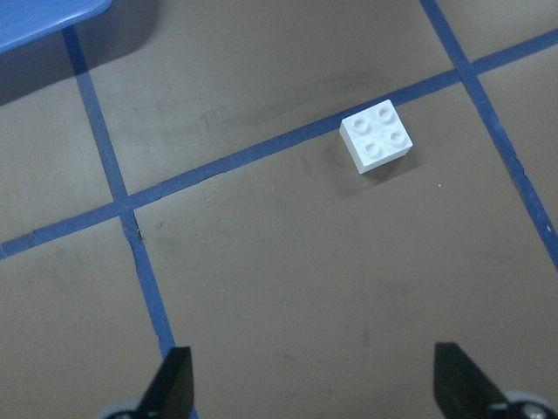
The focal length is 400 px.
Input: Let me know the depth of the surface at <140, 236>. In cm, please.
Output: 26
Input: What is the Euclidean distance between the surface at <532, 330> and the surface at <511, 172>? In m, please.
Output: 0.10
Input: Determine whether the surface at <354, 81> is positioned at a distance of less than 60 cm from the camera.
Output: yes
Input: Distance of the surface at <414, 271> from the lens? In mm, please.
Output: 245
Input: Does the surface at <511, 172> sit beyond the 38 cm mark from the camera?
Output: no
